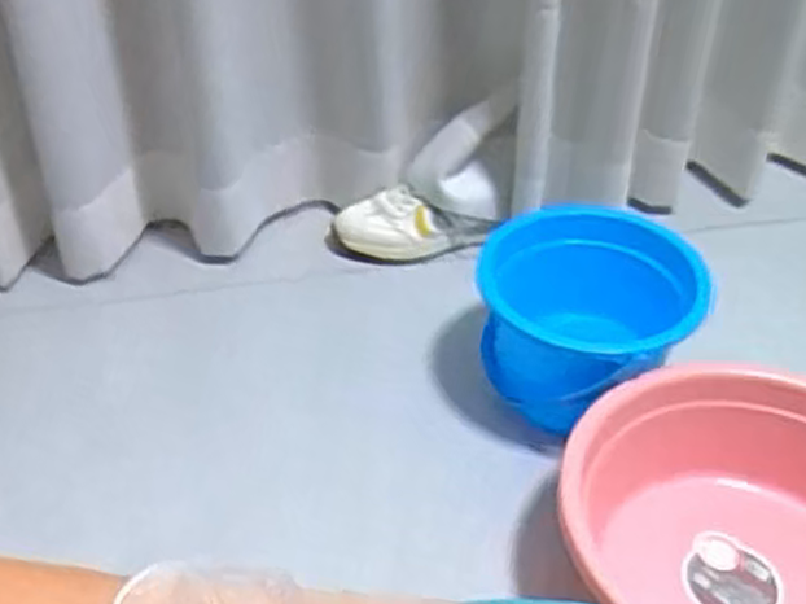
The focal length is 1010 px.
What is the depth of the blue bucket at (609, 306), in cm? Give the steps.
Edge pixels: (476, 288), (714, 288)
Physical size ≈ 23.1 cm
Size in pixels = 714 - 476 = 238 px
Distance from the camera = focal length · physical size / size in pixels = 1010 · 23.1 / 238 = 98.0 cm
